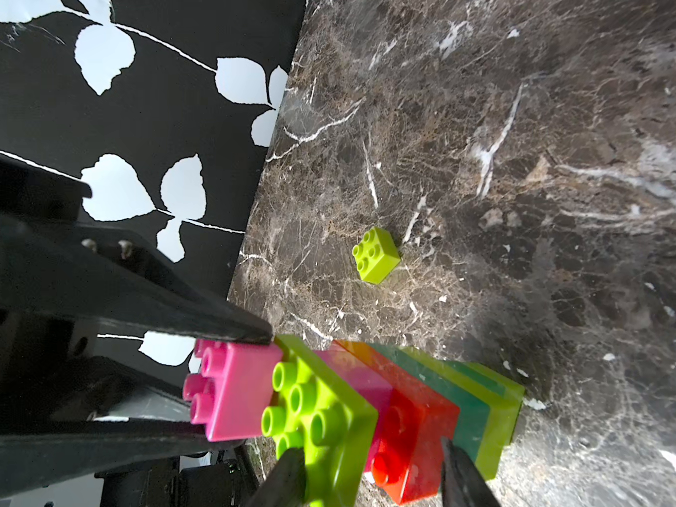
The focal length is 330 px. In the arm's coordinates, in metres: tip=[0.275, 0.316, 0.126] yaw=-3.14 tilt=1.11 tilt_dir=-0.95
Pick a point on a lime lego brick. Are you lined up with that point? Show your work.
Lime lego brick: at (320, 416)
Going straight down, the gripper lands at: (373, 459)
Offset right in the image ≈ -0.010 m
Offset up in the image ≈ 0.011 m
Image right, in the arm's axes = (cos(yaw), sin(yaw)) = (cos(-3.14), sin(-3.14)) = (-1.000, -0.002)
Image up, in the arm's axes = (-sin(yaw), cos(yaw)) = (0.002, -1.000)
Move = offset right × image right + offset up × image up = -0.010 × (-1.000, -0.002) + 0.011 × (0.002, -1.000) = (0.010, -0.011) m
Goal = tip + move = (0.275, 0.316) + (0.010, -0.011) = (0.285, 0.305) m
Distance to move = √(0.010² + (-0.011)²) = 0.015 m
Lined up (within 0.02 m)? 0.015 < 0.02, so yes
